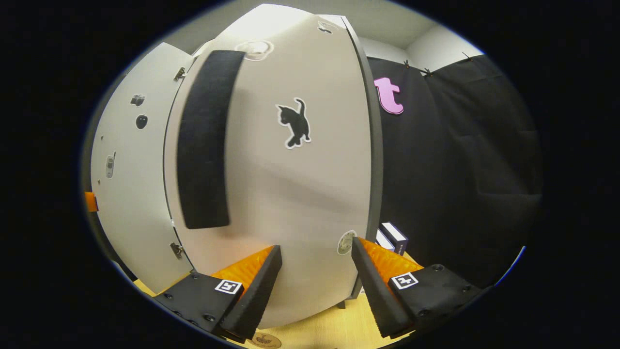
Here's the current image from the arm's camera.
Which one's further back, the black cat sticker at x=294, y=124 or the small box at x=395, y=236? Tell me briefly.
the small box
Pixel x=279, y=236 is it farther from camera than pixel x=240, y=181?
yes
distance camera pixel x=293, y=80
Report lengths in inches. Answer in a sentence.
Its depth is about 5.7 inches.
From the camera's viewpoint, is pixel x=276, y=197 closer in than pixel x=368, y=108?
yes
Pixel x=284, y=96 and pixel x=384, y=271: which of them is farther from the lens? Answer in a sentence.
It would be pixel x=284, y=96.
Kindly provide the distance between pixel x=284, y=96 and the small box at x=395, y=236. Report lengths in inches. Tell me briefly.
19.4 inches
